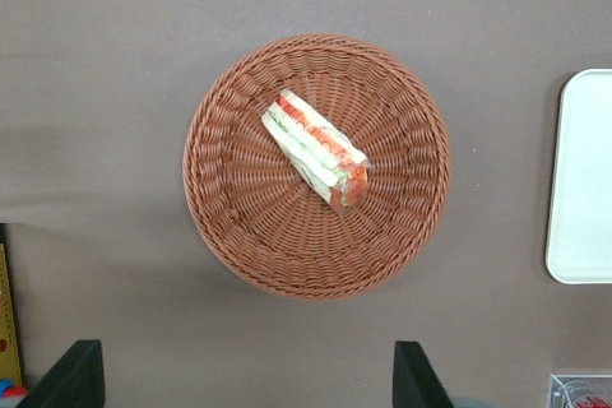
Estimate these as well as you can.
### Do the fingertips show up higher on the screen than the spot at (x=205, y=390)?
yes

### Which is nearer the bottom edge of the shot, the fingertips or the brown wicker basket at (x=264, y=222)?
the fingertips

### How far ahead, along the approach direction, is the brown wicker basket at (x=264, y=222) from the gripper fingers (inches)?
16.6

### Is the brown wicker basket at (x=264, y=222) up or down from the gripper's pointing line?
down

